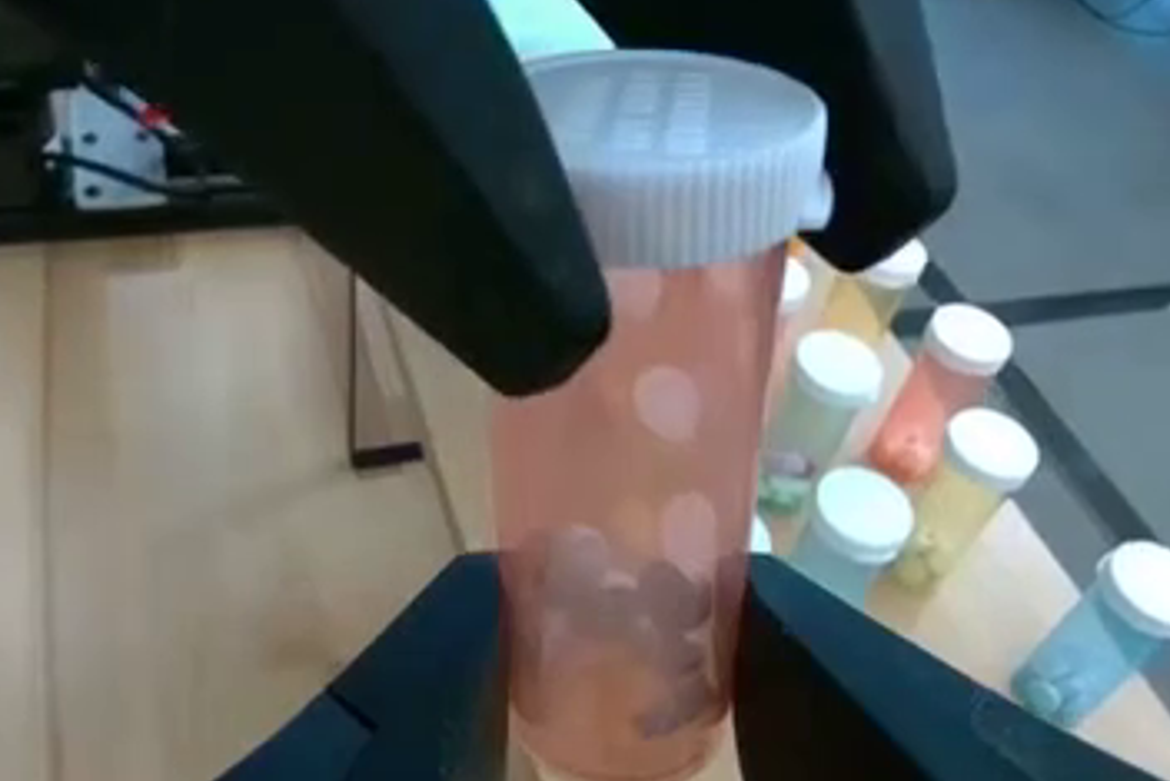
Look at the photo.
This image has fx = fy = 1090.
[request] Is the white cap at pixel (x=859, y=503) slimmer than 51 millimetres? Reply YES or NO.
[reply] YES
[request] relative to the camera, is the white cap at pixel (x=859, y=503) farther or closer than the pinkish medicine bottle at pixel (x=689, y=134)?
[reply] farther
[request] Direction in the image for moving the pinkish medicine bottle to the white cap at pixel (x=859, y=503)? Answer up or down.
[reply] down
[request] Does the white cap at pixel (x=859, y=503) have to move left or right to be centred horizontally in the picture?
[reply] left
